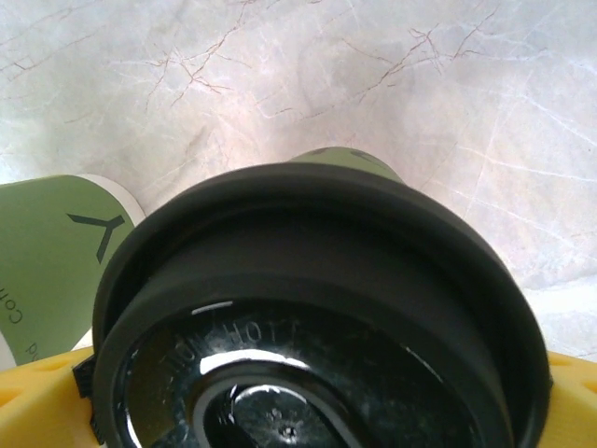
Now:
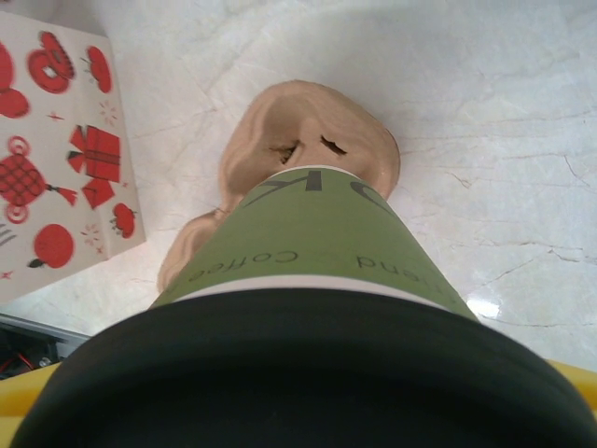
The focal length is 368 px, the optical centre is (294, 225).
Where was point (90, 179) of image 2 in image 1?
out of view
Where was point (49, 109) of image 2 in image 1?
out of view
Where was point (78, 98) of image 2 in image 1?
out of view
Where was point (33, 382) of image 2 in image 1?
on the gripper
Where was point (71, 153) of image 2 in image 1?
out of view
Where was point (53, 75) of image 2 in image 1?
out of view
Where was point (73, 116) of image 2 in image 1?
out of view
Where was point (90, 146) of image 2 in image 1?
out of view
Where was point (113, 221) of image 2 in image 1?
out of view
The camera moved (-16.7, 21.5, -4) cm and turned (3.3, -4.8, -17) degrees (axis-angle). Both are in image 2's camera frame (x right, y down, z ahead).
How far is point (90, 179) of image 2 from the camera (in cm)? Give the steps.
Same point in image 1: out of view, so can't triangulate
Estimated depth ~ 33.8 cm
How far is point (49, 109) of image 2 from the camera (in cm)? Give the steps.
Same point in image 1: out of view, so can't triangulate
Estimated depth ~ 30.1 cm
